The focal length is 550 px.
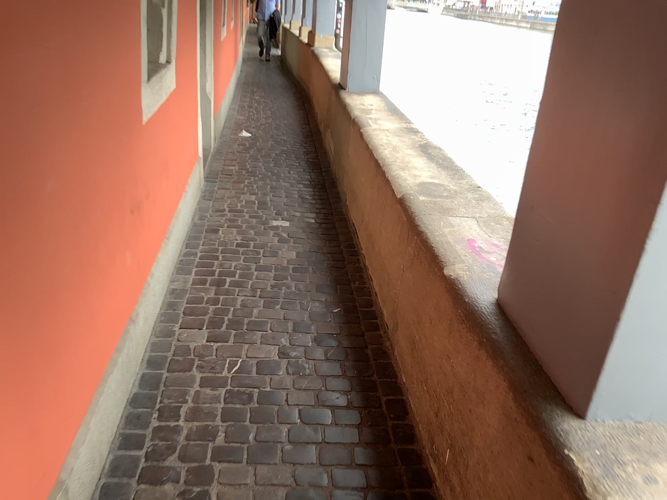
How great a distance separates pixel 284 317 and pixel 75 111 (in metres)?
1.41

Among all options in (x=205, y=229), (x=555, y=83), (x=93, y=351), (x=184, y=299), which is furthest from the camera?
(x=205, y=229)

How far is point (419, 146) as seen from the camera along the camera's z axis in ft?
10.2

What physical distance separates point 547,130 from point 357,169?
7.46ft

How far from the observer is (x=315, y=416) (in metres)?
1.91

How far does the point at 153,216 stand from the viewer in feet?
7.46

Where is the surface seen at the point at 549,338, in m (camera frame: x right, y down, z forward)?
(0.48, 0.19, 1.21)

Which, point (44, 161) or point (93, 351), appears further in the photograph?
point (93, 351)

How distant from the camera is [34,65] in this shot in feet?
3.48

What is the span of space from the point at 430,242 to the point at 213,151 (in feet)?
11.2

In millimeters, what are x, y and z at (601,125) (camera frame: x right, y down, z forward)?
(521, -239, 1056)

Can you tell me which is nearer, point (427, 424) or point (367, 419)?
point (427, 424)

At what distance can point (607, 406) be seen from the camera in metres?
1.08

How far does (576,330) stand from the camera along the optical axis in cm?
112

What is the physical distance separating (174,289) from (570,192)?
6.44 feet

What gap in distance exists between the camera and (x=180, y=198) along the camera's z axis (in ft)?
9.76

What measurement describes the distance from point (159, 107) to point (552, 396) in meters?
1.94

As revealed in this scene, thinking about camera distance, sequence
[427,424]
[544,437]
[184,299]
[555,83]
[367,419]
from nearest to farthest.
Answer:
[544,437]
[555,83]
[427,424]
[367,419]
[184,299]

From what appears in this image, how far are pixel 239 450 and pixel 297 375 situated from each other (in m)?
0.44

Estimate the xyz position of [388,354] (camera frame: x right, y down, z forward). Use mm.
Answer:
(249, 430, 2293)

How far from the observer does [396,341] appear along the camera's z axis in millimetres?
2250

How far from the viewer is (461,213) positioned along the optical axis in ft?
7.07

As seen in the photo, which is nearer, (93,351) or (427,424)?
(93,351)
